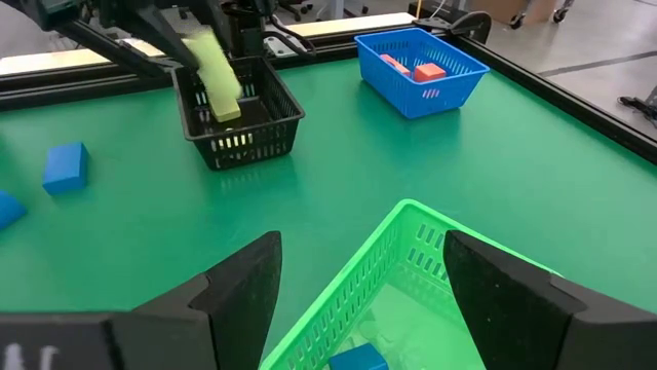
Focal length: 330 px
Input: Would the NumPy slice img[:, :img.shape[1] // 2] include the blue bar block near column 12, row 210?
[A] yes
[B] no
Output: A
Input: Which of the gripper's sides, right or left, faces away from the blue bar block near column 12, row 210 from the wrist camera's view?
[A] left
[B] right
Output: B
